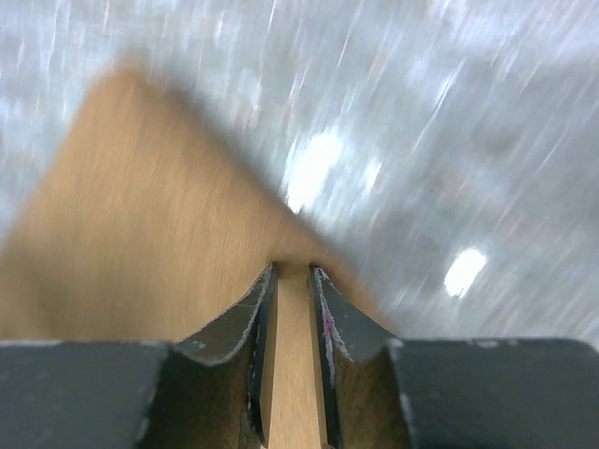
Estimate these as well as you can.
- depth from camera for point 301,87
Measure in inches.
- About 5.6 in.
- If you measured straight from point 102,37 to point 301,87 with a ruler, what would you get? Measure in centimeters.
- Around 10.1 cm, point to point.
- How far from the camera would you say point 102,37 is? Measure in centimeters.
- Point 102,37 sits about 16.8 cm away.
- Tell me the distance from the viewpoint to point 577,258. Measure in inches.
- About 4.9 in.
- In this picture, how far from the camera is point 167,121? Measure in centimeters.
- Depth: 16.4 cm.
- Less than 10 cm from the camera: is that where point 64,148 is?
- no
